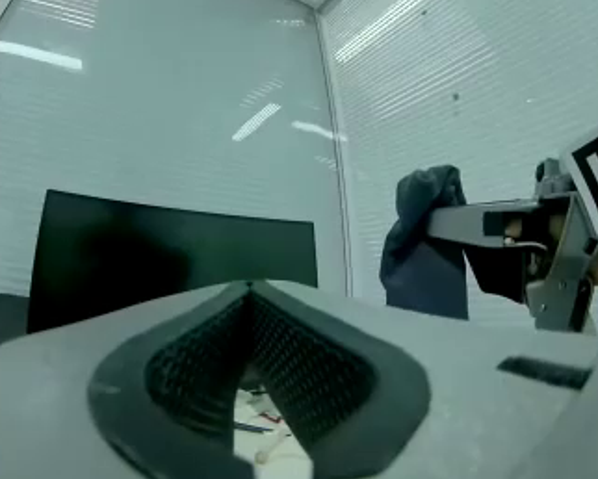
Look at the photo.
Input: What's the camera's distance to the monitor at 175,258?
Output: Approximately 524 millimetres.
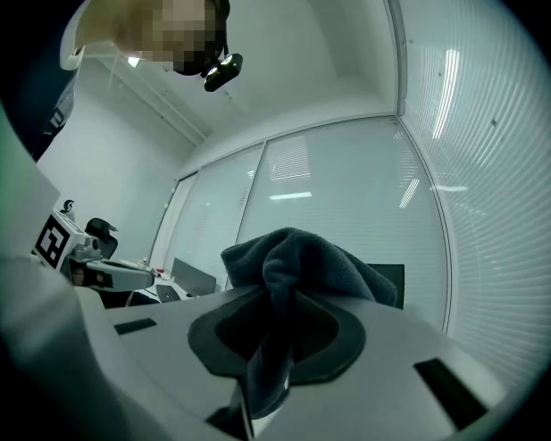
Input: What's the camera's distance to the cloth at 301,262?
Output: Approximately 94 millimetres.
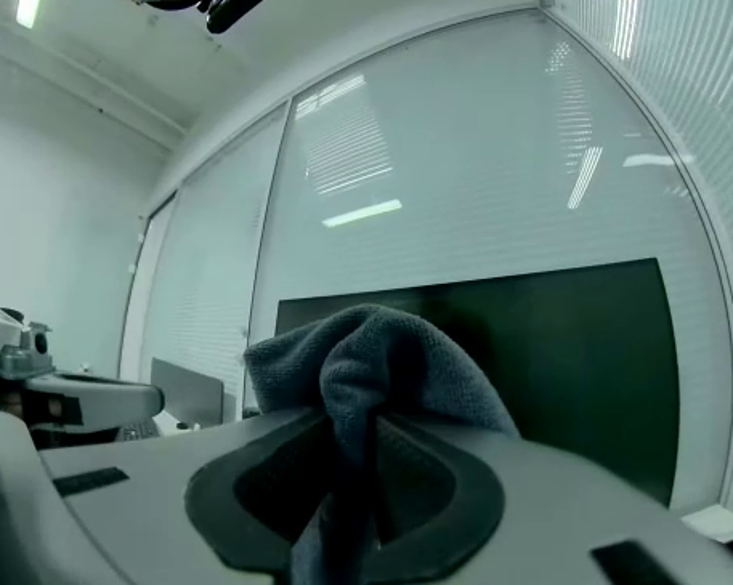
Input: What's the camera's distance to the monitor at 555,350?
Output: Approximately 249 millimetres.
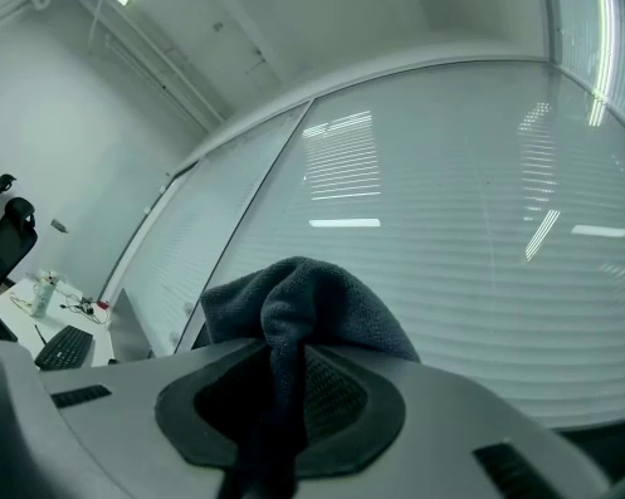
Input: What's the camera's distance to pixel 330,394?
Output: Approximately 72 millimetres.
